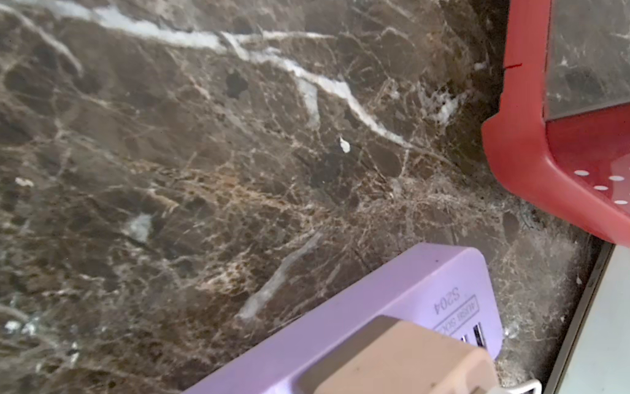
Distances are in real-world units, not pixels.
Question: Say how far the spot at pixel (599, 119) is from the spot at pixel (380, 93). No need to be exact. Reply in plain English.
Answer: Straight-line distance, the spot at pixel (599, 119) to the spot at pixel (380, 93): 0.09 meters.

Question: Say the depth of the spot at pixel (335, 132). No need to be exact. Answer in a sentence.
Answer: The distance from the camera to the spot at pixel (335, 132) is 0.17 meters.

Question: If you measured straight from the spot at pixel (84, 370) to the spot at pixel (367, 76) with a ruler, what would you get? No need to be exact. Answer in a sentence.
Answer: The distance of the spot at pixel (84, 370) from the spot at pixel (367, 76) is about 0.14 meters.

